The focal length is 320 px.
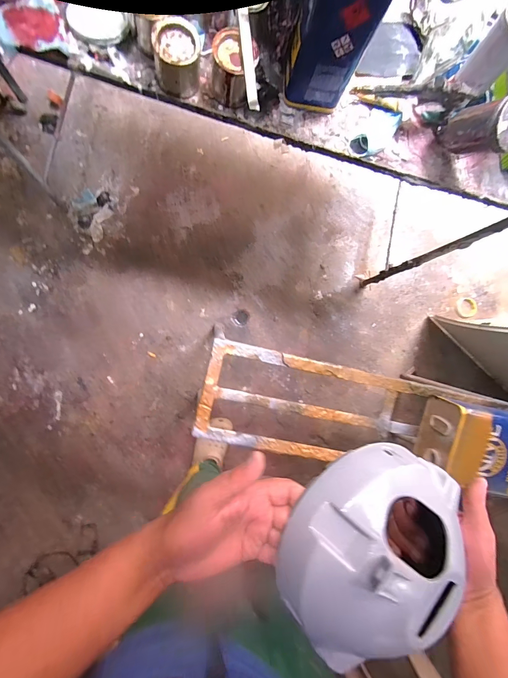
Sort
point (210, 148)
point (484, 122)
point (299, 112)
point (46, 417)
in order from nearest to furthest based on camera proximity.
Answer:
point (484, 122)
point (299, 112)
point (46, 417)
point (210, 148)

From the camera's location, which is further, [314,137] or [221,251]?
[221,251]

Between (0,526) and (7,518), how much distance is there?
3.4cm

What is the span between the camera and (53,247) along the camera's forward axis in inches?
45.13

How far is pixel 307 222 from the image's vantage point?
1.287 meters

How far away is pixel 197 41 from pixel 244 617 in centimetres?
87.8

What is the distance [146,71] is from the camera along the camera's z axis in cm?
55.1

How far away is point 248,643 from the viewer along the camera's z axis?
45.1 centimetres

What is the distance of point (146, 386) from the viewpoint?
3.866 feet

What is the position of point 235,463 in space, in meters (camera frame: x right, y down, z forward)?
(-0.067, 0.449, 1.156)

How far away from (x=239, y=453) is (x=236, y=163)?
1.106m

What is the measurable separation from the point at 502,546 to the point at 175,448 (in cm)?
164.6

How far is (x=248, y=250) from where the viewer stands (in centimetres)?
125.3

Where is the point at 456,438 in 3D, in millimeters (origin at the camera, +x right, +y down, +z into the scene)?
(392, 194, 621)

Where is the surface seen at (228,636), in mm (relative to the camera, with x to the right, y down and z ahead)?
(-36, 413, 446)

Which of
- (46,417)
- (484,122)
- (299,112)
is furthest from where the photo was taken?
(46,417)

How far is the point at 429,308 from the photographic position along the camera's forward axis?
4.440ft

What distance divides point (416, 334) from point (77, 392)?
133.4cm

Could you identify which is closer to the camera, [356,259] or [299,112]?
[299,112]

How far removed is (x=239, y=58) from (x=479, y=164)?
0.504 m

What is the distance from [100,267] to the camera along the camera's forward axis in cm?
116.3

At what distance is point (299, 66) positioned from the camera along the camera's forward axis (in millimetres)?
520

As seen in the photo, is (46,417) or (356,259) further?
(356,259)
